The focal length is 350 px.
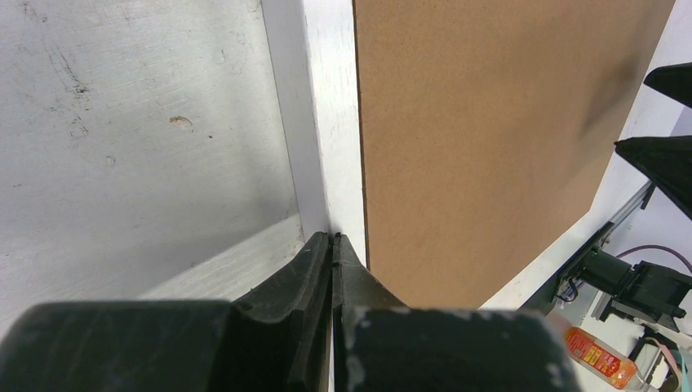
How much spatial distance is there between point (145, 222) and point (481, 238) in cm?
20.6

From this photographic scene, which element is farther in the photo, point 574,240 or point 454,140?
point 574,240

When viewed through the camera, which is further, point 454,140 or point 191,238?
point 454,140

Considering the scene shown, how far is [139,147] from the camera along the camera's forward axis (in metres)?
0.110

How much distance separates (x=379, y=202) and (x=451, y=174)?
51 mm

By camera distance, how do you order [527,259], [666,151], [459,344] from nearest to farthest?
[459,344]
[666,151]
[527,259]

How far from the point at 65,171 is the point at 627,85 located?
386mm

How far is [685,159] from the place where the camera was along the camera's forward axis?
0.704 ft

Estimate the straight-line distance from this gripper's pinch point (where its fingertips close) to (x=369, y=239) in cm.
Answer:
2.7

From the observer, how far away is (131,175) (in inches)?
4.44

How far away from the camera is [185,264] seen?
138mm

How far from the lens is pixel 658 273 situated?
0.532 metres

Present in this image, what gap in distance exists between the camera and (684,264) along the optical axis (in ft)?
2.476

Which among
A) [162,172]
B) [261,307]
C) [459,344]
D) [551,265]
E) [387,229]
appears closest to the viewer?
[459,344]

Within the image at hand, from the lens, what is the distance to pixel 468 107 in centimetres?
17.4

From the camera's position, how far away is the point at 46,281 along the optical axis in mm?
111

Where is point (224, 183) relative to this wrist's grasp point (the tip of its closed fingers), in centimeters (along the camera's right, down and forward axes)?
(-4.0, -2.3, -1.6)

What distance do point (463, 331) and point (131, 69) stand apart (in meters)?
0.111

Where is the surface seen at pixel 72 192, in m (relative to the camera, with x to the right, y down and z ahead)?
(-0.081, -0.002, 0.104)

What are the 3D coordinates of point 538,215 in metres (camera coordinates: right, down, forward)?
(0.163, 0.012, 0.295)

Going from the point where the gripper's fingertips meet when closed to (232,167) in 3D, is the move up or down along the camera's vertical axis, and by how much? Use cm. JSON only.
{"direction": "up", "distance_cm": 3.0}

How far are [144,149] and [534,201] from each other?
0.884 feet

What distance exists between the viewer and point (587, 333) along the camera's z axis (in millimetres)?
895

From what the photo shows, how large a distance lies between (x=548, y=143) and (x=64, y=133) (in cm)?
26.9

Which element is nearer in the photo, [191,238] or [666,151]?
[191,238]

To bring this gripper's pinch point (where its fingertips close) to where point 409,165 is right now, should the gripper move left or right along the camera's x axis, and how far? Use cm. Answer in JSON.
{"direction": "right", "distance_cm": 3.5}

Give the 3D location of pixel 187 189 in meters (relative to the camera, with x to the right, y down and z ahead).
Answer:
(-0.056, -0.004, 0.126)
